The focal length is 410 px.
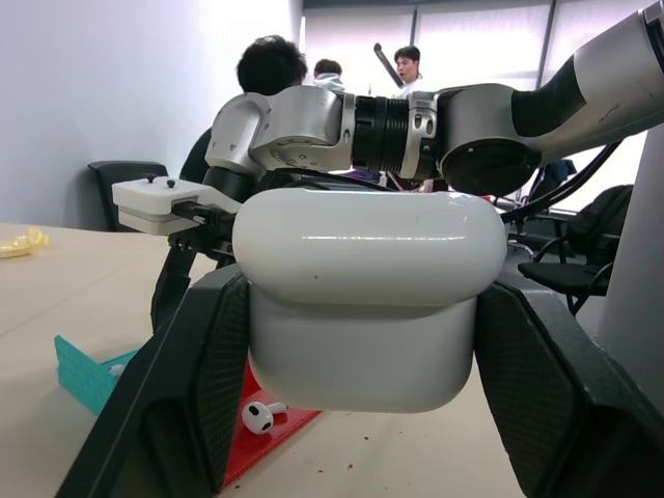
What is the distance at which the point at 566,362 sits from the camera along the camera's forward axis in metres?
0.060

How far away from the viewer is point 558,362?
61 mm

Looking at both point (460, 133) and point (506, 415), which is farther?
point (460, 133)

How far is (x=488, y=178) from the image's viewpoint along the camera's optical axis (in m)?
0.304

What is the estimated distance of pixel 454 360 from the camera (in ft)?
0.281

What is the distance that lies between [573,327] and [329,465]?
0.687 ft

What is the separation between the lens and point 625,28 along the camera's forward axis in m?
0.250

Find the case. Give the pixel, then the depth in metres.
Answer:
(363, 302), 0.080 metres

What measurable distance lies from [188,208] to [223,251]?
4.1 centimetres

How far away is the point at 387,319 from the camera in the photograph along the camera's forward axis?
0.084 metres

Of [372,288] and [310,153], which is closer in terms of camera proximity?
[372,288]

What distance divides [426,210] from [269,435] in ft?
0.695

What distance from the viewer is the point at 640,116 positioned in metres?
0.256

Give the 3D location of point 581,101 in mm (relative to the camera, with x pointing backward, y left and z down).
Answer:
(-261, -162, -98)

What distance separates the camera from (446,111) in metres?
0.305

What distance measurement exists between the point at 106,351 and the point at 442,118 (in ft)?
1.064

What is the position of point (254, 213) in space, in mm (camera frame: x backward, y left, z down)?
(-79, 15, -8)
